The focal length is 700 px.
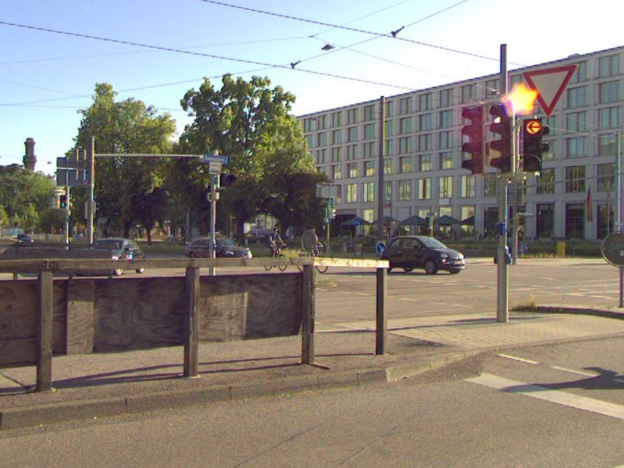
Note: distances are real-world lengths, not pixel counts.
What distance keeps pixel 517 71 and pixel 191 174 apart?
196 ft

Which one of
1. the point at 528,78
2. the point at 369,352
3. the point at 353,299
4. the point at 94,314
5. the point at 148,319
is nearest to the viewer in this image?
the point at 94,314

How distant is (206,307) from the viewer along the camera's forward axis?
6564 millimetres

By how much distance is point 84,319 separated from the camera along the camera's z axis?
574cm

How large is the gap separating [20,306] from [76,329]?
52cm

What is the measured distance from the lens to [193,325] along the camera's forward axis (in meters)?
6.41

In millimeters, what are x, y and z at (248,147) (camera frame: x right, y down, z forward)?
(-6247, -8050, 67242)

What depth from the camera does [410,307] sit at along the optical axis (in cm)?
1361

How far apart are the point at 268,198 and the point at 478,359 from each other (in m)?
51.2

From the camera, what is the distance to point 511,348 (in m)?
9.27

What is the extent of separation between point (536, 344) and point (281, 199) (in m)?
52.3

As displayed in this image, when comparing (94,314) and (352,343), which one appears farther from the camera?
(352,343)

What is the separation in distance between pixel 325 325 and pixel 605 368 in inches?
141

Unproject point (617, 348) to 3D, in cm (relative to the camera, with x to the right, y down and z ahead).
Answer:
(379, 140, 972)

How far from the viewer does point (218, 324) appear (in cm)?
667

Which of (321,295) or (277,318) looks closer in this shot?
(277,318)

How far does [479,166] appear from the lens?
471 inches

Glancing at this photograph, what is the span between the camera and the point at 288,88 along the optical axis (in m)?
68.4

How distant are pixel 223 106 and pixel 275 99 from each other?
7.80 m

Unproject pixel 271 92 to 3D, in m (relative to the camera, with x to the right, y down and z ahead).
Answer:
(-4.17, -13.39, 69.01)

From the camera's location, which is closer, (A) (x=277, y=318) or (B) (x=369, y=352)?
(A) (x=277, y=318)

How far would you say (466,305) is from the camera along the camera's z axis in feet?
46.8

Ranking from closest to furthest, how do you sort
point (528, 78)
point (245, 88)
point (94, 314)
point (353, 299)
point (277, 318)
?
1. point (94, 314)
2. point (277, 318)
3. point (528, 78)
4. point (353, 299)
5. point (245, 88)
